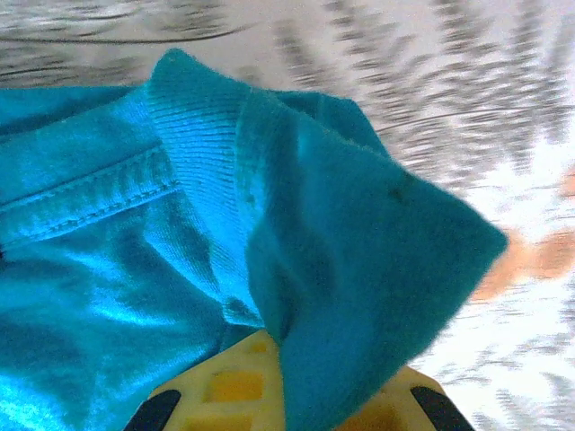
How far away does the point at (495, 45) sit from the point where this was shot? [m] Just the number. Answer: 0.126
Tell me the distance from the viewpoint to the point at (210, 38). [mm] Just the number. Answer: 103
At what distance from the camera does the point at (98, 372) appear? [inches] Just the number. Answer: 4.7
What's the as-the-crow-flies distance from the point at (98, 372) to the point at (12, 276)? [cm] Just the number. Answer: 4.3
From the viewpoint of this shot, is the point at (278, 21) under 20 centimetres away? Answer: yes
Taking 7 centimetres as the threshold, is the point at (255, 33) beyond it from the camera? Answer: yes
